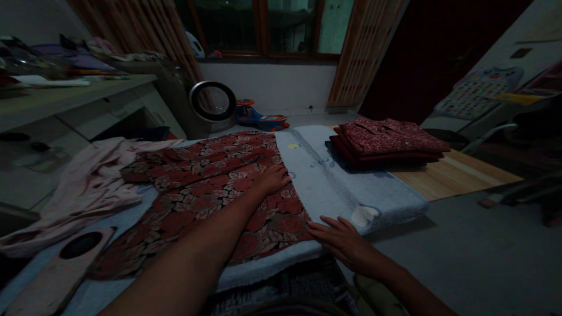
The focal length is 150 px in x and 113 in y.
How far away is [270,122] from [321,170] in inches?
60.05

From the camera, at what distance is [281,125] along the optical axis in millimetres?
1904

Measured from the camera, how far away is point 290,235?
322 millimetres

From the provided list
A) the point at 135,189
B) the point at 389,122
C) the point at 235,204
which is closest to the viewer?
the point at 235,204

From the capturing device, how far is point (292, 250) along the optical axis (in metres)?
0.304

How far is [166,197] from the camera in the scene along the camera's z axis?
431mm

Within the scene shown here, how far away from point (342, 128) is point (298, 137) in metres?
0.252

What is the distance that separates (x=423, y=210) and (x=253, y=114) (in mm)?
1929

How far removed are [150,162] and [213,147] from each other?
21.8cm

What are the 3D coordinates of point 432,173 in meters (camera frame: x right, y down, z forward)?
(0.525, 0.072, 0.486)

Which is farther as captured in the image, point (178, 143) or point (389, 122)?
point (178, 143)

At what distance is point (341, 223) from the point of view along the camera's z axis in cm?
34.1

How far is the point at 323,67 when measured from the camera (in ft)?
6.419

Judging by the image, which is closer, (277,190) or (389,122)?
(277,190)

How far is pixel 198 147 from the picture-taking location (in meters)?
0.651

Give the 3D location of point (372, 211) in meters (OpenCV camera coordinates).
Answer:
(0.229, 0.179, 0.357)

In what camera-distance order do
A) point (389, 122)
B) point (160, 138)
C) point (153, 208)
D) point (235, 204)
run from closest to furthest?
point (235, 204) < point (153, 208) < point (389, 122) < point (160, 138)

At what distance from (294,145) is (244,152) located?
0.227m

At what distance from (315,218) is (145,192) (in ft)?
1.608

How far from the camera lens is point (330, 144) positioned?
589 millimetres

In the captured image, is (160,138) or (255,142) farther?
(160,138)

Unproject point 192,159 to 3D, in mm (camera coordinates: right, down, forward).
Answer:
(-338, 5, 578)

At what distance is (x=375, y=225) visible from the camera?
1.218 feet
